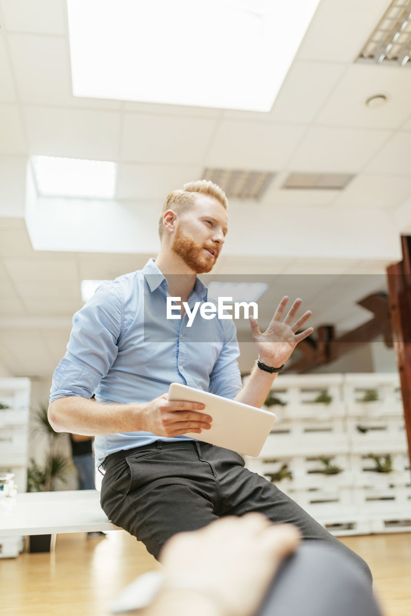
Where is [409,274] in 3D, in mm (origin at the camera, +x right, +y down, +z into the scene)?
(1916, -319, 4750)

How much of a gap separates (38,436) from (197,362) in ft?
32.6

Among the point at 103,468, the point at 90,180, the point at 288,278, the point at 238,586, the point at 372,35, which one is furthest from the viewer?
the point at 288,278

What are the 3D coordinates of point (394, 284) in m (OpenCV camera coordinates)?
(1.84, -0.23, 4.91)

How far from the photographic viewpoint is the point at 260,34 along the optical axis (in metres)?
3.19

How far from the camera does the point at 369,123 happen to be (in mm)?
3490

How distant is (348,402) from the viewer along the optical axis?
484 centimetres

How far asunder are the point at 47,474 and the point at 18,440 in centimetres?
298

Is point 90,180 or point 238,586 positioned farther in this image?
point 90,180

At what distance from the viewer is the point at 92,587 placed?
9.28ft

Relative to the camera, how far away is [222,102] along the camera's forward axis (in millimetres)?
3232

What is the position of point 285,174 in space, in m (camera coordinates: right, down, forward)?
(0.65, -1.08, 4.10)

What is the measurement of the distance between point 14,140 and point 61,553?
3.13m

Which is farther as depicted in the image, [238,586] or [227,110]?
[227,110]

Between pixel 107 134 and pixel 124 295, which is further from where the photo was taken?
pixel 107 134

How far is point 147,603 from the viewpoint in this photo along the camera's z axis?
0.34 meters

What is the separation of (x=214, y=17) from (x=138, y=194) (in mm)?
1591

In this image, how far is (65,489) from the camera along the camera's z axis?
33.0 ft

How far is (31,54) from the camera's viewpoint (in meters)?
2.82

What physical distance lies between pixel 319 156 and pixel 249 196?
0.87 meters

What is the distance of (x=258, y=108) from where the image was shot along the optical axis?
3.29m

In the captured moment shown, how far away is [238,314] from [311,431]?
1.44m

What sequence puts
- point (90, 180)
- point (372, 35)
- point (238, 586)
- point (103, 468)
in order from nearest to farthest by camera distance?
point (238, 586), point (103, 468), point (372, 35), point (90, 180)
